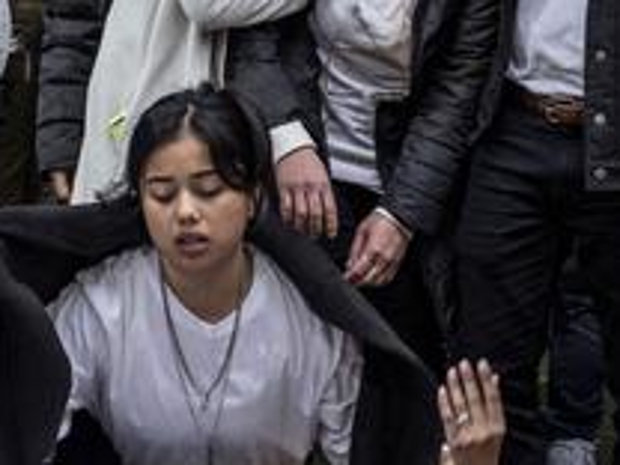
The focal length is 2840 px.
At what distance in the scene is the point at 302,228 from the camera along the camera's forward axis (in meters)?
6.15

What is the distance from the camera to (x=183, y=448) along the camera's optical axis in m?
5.50

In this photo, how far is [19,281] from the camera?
5.41m

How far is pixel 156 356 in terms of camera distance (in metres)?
5.52

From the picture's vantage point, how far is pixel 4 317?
17.3ft

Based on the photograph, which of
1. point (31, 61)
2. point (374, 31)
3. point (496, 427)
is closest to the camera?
point (496, 427)

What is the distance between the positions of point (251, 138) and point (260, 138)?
0.02m

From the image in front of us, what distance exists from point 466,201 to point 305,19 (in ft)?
1.75

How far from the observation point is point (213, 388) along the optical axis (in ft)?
18.1

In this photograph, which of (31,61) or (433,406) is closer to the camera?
(433,406)

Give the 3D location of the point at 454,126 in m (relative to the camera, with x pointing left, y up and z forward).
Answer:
(-0.31, 0.23, 6.17)

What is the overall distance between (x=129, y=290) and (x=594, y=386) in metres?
1.90

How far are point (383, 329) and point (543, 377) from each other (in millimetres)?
2703

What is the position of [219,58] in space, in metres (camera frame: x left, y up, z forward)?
(0.20, 0.38, 6.17)

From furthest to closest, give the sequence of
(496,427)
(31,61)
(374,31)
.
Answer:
(31,61)
(374,31)
(496,427)

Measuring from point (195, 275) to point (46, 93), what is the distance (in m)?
1.28

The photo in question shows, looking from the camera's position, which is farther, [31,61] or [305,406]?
[31,61]

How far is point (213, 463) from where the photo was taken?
18.1ft

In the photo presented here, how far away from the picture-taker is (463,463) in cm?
526

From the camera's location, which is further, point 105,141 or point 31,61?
point 31,61

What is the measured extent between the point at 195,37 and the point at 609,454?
81.3 inches

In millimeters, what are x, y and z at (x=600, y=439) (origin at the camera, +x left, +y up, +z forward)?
(-783, -559, 7779)

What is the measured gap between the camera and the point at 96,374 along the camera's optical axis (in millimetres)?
5552
